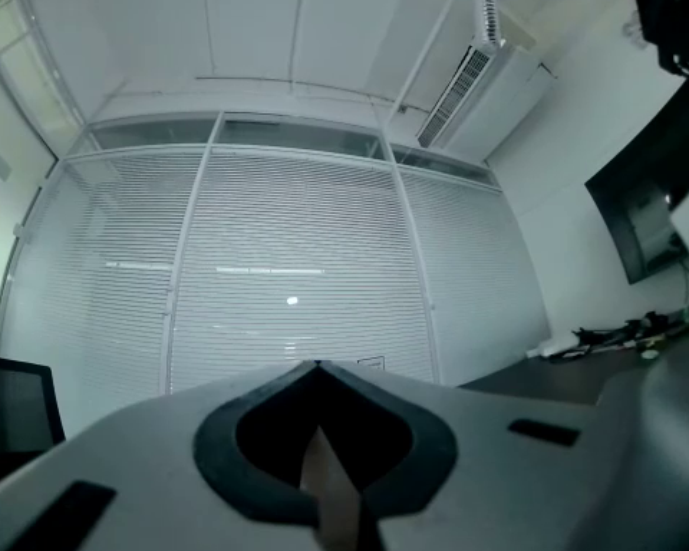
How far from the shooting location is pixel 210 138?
1103mm

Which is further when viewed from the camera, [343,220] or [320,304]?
[343,220]

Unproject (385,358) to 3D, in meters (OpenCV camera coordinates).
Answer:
(0.204, 0.406, 1.050)

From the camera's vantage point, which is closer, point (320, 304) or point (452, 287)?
point (320, 304)

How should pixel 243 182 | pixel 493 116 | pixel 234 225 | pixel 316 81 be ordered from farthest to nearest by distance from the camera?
pixel 316 81, pixel 493 116, pixel 243 182, pixel 234 225

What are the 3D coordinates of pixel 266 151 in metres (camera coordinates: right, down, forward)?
(-0.497, -0.809, 1.208)

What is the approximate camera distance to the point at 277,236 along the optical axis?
106.7 centimetres

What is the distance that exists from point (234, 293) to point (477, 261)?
1540mm

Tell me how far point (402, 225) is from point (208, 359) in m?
1.29

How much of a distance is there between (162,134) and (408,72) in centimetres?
230.6

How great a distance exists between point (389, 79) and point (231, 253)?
223.0 cm

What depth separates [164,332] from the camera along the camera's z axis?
2.471 feet

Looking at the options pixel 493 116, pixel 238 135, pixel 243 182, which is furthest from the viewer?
pixel 493 116

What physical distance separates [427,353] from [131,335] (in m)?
1.46

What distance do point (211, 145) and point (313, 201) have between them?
792 millimetres

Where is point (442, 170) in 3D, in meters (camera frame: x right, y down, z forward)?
(0.925, -0.941, 1.792)

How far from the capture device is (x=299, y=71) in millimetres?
1467

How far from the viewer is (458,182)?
5.527ft

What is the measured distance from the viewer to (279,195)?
1.14 metres

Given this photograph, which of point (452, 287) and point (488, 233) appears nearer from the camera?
point (452, 287)

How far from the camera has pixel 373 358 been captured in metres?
0.94

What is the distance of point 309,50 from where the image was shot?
1297 mm

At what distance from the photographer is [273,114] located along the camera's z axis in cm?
131.3
